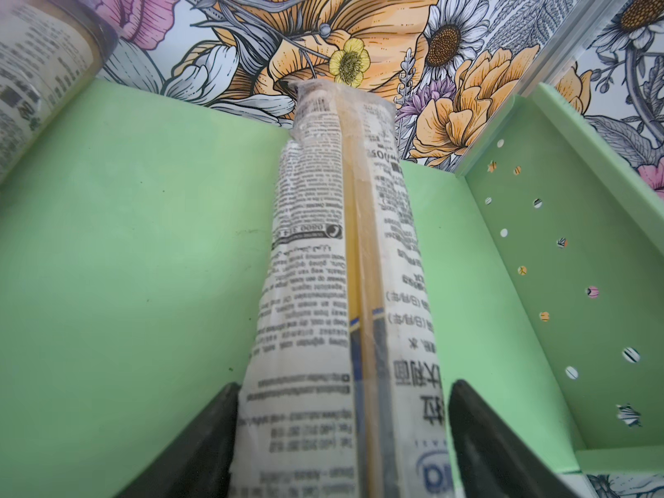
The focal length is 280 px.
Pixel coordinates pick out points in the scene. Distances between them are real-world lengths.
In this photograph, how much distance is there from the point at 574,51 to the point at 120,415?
2.151 feet

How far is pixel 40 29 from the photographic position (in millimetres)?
141

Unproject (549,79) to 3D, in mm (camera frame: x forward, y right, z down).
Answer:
(448, 373, -272)

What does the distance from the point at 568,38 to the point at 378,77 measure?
31.7 cm

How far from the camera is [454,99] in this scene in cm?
46.8

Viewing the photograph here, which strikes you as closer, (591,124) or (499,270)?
(499,270)

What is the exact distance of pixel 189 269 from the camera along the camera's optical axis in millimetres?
128

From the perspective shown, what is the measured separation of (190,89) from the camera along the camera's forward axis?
13.54 inches

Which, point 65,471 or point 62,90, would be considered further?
point 62,90

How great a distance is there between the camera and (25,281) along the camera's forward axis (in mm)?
108

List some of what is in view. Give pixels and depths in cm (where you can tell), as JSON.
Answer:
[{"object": "clear bag", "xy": [325, 258]}, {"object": "shelf", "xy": [132, 258], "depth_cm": 12.3}]

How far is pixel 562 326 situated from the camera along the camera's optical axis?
15.2 cm

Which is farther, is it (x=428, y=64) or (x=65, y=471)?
(x=428, y=64)

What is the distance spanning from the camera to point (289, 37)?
328 mm

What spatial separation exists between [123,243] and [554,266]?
0.735 ft

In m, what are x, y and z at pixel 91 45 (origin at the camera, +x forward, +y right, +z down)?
(0.165, -0.138, -0.109)

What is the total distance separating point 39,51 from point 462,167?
273 millimetres

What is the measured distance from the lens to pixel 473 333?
6.07 inches
